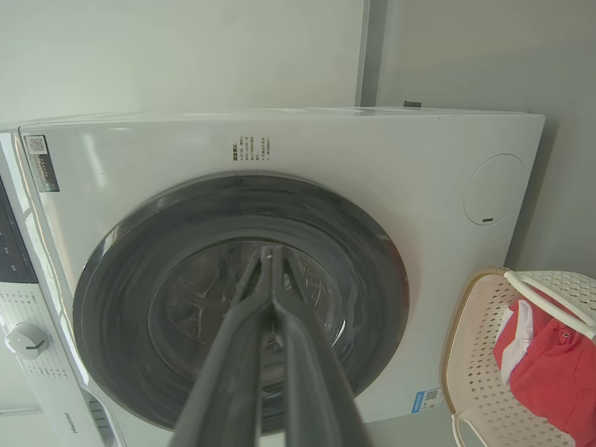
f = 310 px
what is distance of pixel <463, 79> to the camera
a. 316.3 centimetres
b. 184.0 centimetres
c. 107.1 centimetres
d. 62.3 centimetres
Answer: d
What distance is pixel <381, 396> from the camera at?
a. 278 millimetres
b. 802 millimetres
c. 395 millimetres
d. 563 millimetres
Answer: d
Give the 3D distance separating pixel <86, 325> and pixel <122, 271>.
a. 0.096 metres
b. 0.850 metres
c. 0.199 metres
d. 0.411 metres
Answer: a
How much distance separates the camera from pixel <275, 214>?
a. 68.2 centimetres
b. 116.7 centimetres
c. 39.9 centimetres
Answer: c
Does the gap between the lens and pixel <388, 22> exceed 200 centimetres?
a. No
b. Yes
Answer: a
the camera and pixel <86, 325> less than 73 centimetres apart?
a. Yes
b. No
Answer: a
